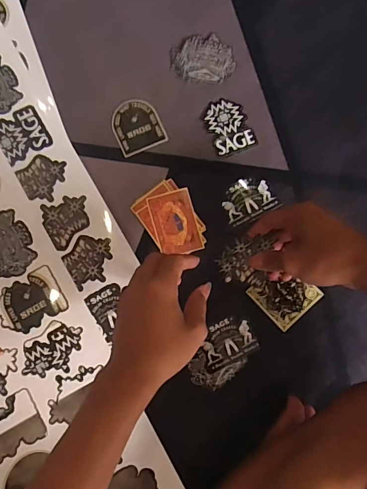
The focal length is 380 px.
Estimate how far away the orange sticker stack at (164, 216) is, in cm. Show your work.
Edges: (157, 184), (203, 249)
Real size ≈ 9.9 cm
Size in the image = √((203 − 157)² + (249 − 184)²) = 80 px
Distance = focal length × real size ÷ size in the image = 380 × 9.9 ÷ 80 = 47.0 cm
